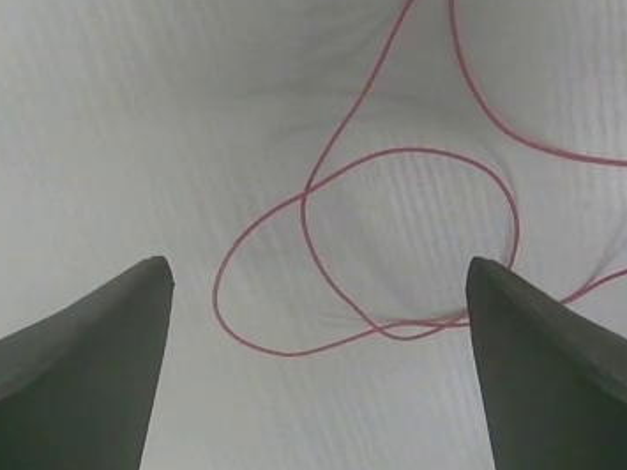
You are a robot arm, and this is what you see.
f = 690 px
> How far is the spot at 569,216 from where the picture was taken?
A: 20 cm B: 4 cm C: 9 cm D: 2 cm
A: 20 cm
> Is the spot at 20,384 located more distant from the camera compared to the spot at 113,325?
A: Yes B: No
B: No
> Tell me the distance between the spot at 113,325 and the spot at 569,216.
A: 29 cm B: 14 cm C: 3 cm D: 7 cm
B: 14 cm
